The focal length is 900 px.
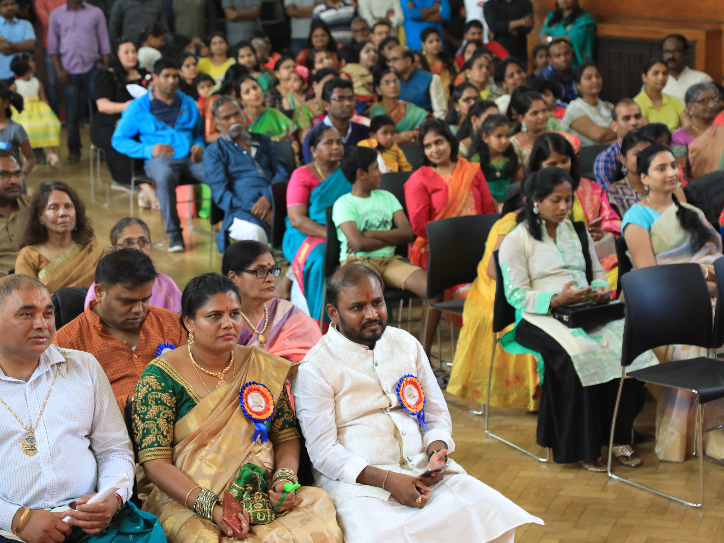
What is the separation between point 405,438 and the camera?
254 cm

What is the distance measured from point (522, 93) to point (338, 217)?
179cm

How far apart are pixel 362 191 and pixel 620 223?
4.39 ft

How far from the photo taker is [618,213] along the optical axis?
4728mm

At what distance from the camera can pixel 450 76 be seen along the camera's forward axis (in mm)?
8825

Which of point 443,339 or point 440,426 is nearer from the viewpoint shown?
point 440,426

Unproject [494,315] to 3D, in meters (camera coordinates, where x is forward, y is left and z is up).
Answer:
(3.78, -0.56, -0.18)

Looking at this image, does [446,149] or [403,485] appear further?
[446,149]

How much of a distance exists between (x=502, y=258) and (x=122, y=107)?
4.93 m

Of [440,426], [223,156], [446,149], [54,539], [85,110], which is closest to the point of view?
[54,539]

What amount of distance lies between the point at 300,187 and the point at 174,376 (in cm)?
278

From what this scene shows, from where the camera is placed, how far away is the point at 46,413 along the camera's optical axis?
7.50 ft

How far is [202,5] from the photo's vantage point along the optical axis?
9.97 metres

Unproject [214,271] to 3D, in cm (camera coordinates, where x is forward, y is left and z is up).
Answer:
(606, 99, 0)

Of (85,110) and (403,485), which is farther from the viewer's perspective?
(85,110)

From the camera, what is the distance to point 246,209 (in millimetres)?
5745

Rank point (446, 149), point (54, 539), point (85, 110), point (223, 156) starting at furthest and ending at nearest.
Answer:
point (85, 110), point (223, 156), point (446, 149), point (54, 539)

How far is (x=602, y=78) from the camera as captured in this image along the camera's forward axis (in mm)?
9077

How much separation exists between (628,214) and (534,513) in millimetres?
1502

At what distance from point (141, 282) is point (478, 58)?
5.33 m

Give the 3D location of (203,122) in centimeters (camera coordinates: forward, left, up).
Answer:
(729, 128, 120)

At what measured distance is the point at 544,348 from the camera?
11.8 feet

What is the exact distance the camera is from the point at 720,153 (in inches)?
213
